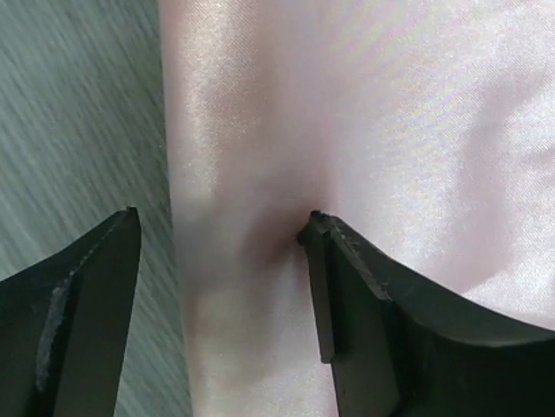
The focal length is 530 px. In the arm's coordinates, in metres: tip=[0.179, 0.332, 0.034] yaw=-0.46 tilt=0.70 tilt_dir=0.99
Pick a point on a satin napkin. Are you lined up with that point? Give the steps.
Satin napkin: at (412, 51)
Going straight down, the gripper lands at: (224, 229)
Gap right in the image ≈ 0.059 m
Gap up in the image ≈ 0.049 m
Image right, in the arm's axes = (cos(yaw), sin(yaw)) = (cos(-0.46), sin(-0.46)) = (0.896, -0.444)
Image up, in the arm's axes = (-sin(yaw), cos(yaw)) = (0.444, 0.896)
Move = gap right · image right + gap up · image up = 0.059 · (0.896, -0.444) + 0.049 · (0.444, 0.896) = (0.075, 0.018) m
Goal = tip + move = (0.179, 0.332) + (0.075, 0.018) = (0.254, 0.350) m
Distance to move = √(0.075² + 0.018²) = 0.077 m
Lined up (within 0.02 m)? 0.077 ≥ 0.02, so no
